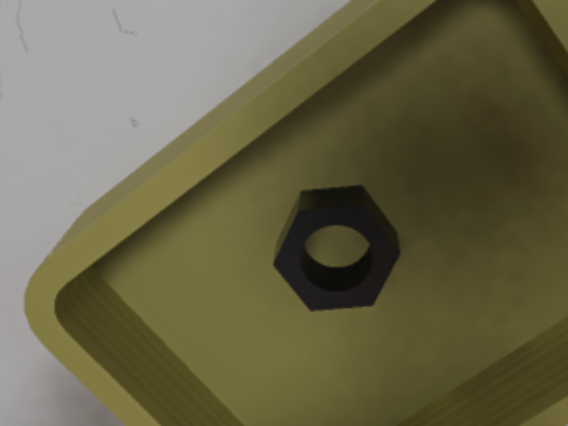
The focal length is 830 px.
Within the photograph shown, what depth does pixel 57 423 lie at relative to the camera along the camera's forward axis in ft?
0.576

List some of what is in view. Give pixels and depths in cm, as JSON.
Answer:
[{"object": "tray", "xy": [474, 209], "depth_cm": 15.0}, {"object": "nut", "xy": [327, 279], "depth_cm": 15.0}]

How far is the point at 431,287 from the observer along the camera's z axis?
156mm

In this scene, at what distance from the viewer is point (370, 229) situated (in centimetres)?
14.1

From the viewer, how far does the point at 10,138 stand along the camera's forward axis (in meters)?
0.153

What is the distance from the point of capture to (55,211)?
158mm

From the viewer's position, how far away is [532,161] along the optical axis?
0.146 m

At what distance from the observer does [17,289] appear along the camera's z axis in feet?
0.540

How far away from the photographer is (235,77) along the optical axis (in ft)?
0.481
